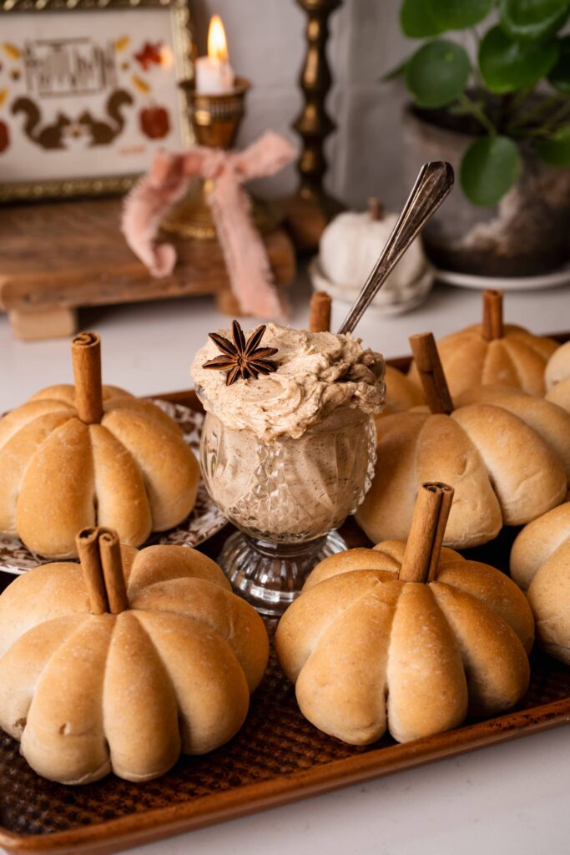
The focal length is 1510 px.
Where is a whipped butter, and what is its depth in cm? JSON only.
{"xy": [291, 435], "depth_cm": 57.3}
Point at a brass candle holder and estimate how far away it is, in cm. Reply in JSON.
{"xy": [214, 135], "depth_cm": 93.8}
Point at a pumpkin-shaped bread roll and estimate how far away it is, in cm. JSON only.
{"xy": [406, 636], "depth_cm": 55.4}
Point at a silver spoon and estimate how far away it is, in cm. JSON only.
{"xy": [403, 233], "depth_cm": 64.6}
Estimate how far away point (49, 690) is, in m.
0.538
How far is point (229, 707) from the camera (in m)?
0.550
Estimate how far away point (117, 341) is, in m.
0.933
